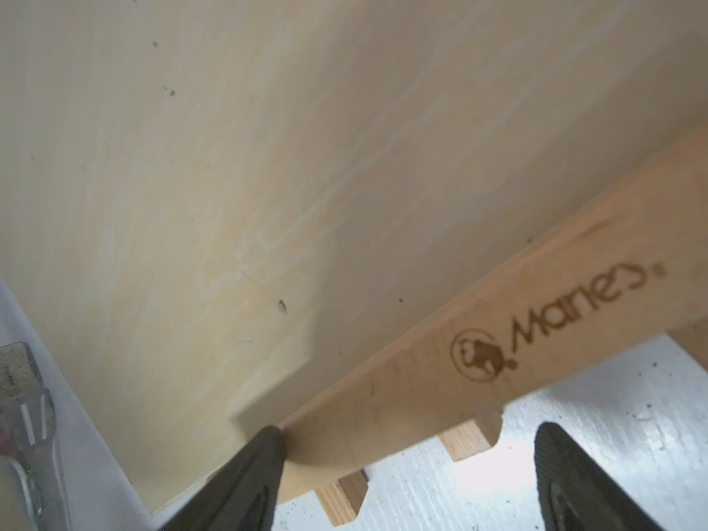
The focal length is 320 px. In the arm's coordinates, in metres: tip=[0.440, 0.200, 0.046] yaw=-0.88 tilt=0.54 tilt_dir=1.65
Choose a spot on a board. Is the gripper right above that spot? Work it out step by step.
Board: pixel (253, 157)
Going straight down, the gripper lands at: (400, 440)
Error right in the picture ≈ -0.054 m
Error up in the picture ≈ 0.078 m
Picture right, in the arm's axes = (cos(yaw), sin(yaw)) = (cos(-0.88), sin(-0.88)) = (0.637, -0.771)
Picture up, in the arm's axes = (-sin(yaw), cos(yaw)) = (0.771, 0.637)
Move = error right × picture right + error up × picture up = -0.054 × (0.637, -0.771) + 0.078 × (0.771, 0.637) = (0.026, 0.091) m
Goal = tip + move = (0.440, 0.200) + (0.026, 0.091) = (0.466, 0.291) m
Distance to move = √(0.026² + 0.091²) = 0.095 m
Lined up (within 0.02 m)? 0.095 ≥ 0.02, so no
